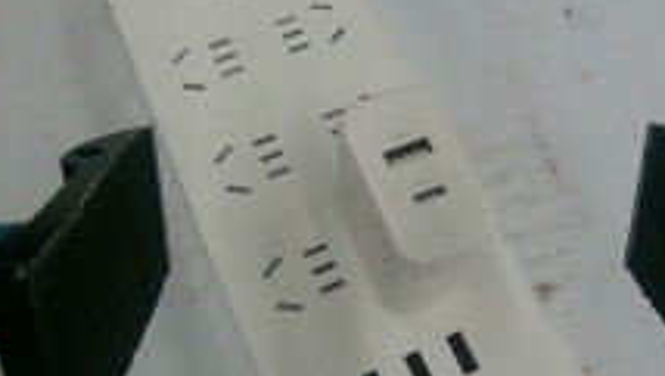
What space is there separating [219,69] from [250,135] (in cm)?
2.8

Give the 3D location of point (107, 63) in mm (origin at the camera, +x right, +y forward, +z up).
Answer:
(-89, 270, 49)

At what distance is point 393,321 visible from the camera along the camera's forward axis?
19.9 centimetres

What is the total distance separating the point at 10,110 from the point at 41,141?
2.0 centimetres

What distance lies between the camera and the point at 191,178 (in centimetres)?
21.8

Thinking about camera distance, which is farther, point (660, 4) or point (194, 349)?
point (660, 4)

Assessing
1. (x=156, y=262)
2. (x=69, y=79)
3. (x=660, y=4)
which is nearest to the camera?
(x=156, y=262)

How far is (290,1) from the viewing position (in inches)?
9.79

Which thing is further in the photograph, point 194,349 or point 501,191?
point 501,191

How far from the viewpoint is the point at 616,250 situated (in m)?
0.241

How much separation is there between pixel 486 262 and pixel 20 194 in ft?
0.545

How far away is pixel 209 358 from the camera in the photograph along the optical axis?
22.2cm

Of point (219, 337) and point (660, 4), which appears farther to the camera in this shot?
point (660, 4)

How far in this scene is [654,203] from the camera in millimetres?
110

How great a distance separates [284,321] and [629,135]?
0.157m

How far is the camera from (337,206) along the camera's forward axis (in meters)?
0.214

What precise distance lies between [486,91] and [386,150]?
0.113 metres

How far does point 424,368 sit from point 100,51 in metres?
0.178

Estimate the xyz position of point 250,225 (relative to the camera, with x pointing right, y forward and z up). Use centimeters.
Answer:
(-2.6, 21.1, -1.2)

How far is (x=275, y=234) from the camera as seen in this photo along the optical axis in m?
0.210

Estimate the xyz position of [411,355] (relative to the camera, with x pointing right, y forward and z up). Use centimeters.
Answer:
(2.3, 19.5, -4.9)

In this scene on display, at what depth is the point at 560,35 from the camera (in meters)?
0.282

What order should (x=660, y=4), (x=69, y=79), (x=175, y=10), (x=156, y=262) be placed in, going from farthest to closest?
(x=660, y=4) > (x=69, y=79) > (x=175, y=10) > (x=156, y=262)
